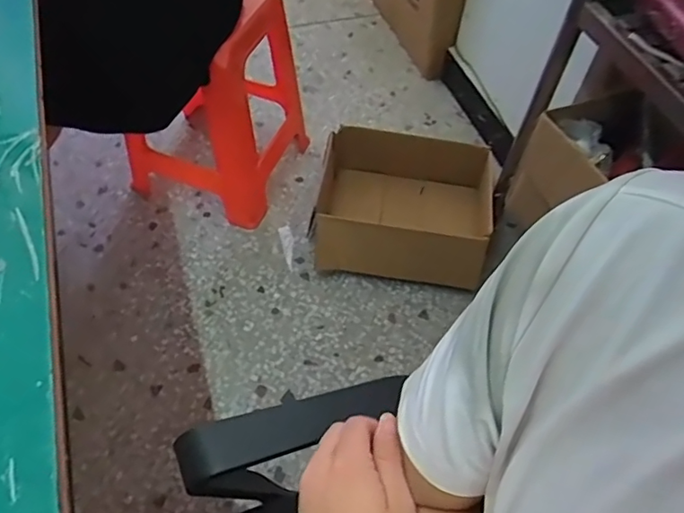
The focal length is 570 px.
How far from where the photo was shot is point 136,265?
136.1cm

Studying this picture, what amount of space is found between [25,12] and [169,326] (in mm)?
738

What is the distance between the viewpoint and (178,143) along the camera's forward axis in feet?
5.108

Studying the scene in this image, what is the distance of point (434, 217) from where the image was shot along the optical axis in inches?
58.04

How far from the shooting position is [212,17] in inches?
44.91

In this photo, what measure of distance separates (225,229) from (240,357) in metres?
0.364

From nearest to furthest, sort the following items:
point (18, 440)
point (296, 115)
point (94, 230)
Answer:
1. point (18, 440)
2. point (94, 230)
3. point (296, 115)

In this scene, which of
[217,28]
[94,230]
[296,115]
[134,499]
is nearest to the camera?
[134,499]

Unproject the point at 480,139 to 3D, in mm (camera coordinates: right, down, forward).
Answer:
(394, -332, 1605)

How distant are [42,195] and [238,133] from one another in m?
0.795

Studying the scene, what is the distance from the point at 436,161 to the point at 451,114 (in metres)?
0.285

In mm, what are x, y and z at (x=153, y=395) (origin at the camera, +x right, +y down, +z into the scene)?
(-390, 288, 1165)

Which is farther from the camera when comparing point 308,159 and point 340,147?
point 308,159

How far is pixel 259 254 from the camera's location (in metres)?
1.392

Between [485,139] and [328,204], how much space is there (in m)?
0.516

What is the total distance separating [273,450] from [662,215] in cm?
41.8

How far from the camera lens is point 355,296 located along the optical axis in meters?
1.321

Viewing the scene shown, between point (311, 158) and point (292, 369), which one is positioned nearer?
point (292, 369)

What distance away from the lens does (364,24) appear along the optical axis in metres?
1.981

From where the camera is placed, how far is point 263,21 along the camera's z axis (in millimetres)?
1248

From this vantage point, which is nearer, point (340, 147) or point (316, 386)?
point (316, 386)

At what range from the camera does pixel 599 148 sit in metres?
1.035

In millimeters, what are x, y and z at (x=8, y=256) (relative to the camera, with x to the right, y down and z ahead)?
(-266, 0, 450)
